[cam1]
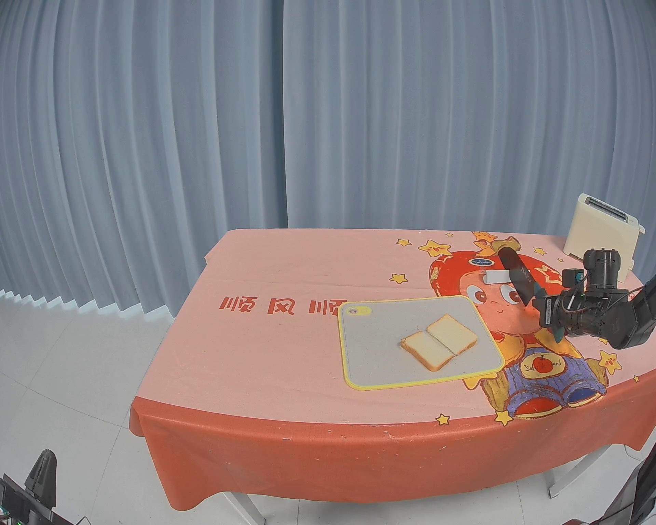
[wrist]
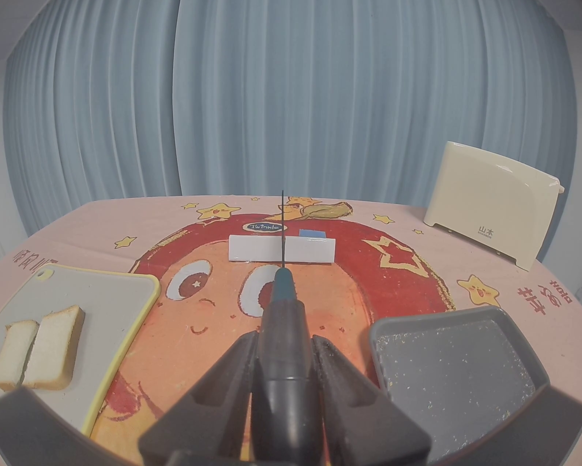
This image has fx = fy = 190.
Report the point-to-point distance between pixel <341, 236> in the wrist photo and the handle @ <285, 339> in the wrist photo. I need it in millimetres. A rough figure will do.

211 mm

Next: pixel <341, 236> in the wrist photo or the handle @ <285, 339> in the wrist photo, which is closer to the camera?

the handle @ <285, 339> in the wrist photo

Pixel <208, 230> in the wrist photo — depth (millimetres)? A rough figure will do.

268 mm

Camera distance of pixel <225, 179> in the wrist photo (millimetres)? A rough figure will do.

883 mm

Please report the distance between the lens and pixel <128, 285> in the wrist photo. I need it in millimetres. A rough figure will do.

151 mm

